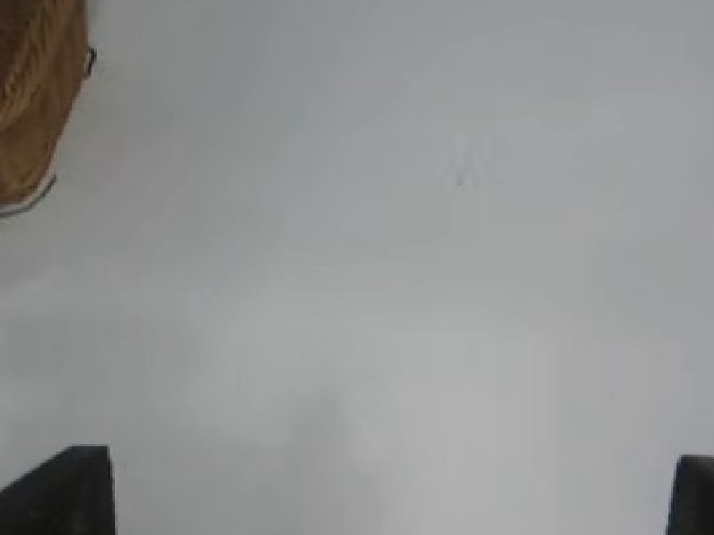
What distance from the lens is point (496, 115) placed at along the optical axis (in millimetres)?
501

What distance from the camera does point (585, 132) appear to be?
0.487 m

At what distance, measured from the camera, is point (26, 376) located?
1.343ft

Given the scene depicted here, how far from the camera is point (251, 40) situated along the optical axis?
0.561m

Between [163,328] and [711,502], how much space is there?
1.141 feet

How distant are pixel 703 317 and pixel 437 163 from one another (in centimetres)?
17.2

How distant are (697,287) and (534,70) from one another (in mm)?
185

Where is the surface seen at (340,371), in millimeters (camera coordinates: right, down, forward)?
(-8, 51, 398)

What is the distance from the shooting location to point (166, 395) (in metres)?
0.397

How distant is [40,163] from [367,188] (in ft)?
0.614

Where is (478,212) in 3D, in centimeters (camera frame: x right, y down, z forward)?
(6.8, -3.1, 45.5)

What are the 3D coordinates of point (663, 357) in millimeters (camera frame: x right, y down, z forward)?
(149, 44, 390)

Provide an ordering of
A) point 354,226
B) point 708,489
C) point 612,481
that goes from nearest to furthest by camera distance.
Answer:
1. point 708,489
2. point 612,481
3. point 354,226

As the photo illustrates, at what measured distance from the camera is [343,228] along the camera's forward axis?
0.455 meters

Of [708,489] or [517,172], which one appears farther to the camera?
[517,172]

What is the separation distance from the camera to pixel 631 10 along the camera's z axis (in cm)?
55.5

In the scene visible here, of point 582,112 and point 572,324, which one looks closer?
point 572,324

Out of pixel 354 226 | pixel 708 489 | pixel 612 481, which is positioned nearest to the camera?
pixel 708 489

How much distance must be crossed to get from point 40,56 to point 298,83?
0.510ft

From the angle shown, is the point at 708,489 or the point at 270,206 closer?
the point at 708,489

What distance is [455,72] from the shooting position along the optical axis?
0.528m

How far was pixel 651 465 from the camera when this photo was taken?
357mm

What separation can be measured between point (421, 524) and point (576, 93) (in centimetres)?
29.3
